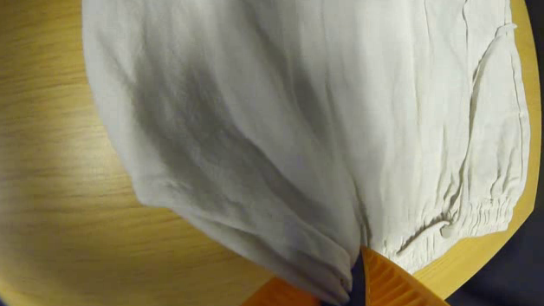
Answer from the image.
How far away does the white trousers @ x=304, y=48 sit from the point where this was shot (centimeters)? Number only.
11.8
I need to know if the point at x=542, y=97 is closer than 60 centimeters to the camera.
Yes
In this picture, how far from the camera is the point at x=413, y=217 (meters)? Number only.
0.152
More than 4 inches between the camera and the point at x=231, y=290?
Yes
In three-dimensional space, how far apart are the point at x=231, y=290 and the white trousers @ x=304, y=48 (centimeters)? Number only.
13.8
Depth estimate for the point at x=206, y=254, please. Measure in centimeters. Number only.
11.9
